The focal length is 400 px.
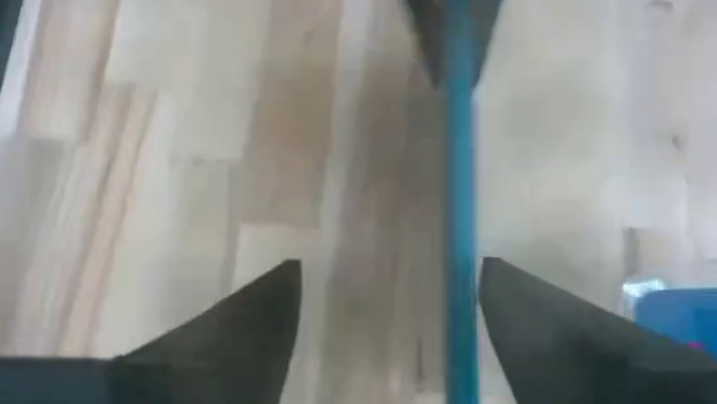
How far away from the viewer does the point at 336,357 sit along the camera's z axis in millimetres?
204

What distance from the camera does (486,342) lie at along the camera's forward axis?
21.2 cm

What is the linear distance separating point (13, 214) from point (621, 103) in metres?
0.34

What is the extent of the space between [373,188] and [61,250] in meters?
0.16

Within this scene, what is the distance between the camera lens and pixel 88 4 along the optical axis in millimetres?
226

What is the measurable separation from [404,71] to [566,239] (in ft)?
0.43

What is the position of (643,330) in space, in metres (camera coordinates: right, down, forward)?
(0.048, 0.021, 0.068)

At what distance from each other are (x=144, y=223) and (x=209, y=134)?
5.7 cm

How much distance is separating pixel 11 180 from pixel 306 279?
0.16 meters

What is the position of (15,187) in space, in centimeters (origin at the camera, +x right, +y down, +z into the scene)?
(-17.8, -0.8, 20.5)

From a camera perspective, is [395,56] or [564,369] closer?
[564,369]

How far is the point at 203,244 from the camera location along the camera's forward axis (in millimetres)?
209

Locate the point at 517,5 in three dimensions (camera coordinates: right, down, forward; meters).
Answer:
(0.097, -0.120, 0.249)

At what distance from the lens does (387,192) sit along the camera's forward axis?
22.2 cm

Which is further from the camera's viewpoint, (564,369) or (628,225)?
(628,225)

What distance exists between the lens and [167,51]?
0.23 meters

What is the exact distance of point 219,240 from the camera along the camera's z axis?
21.0cm

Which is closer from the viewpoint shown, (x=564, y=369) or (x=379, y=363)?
(x=564, y=369)

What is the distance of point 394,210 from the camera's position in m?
0.22

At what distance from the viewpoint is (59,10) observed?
224mm

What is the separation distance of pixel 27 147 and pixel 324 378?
197mm
